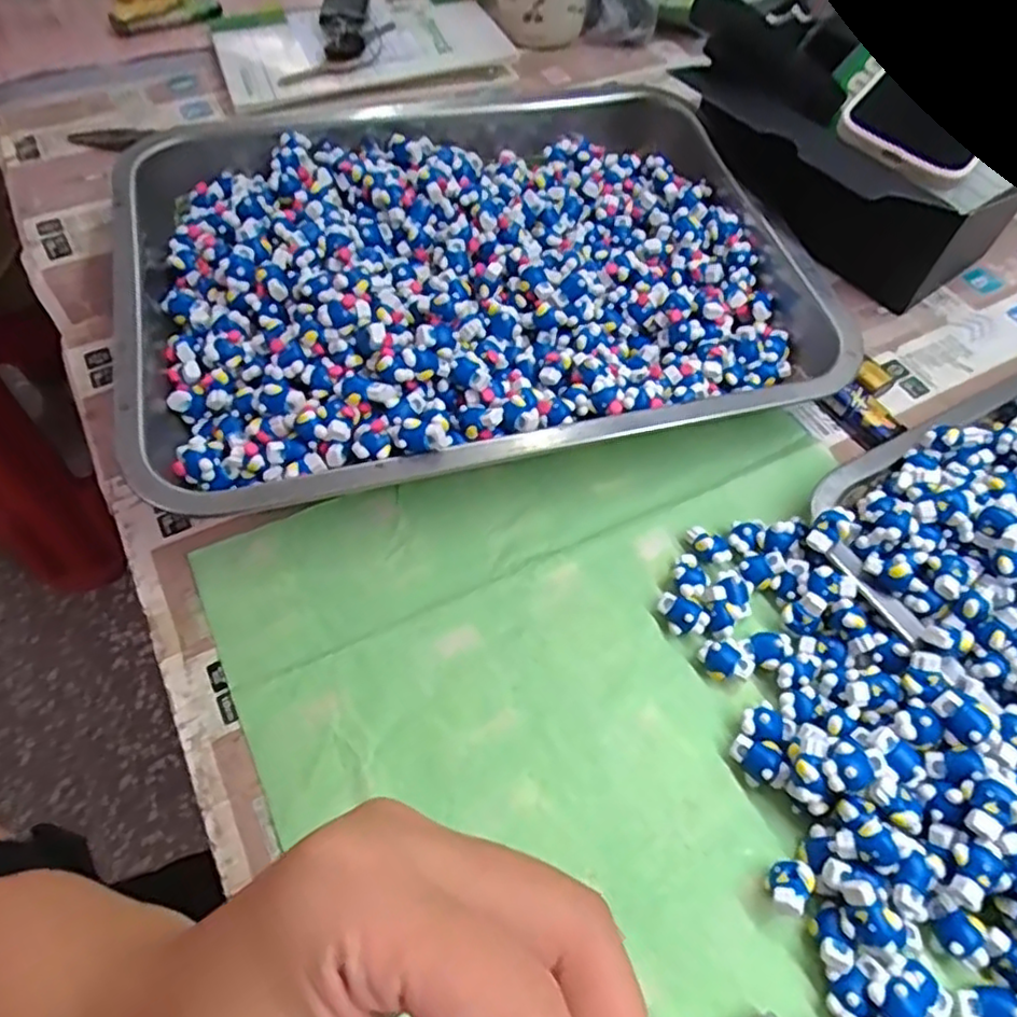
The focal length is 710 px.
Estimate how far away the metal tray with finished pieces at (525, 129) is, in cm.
39.0
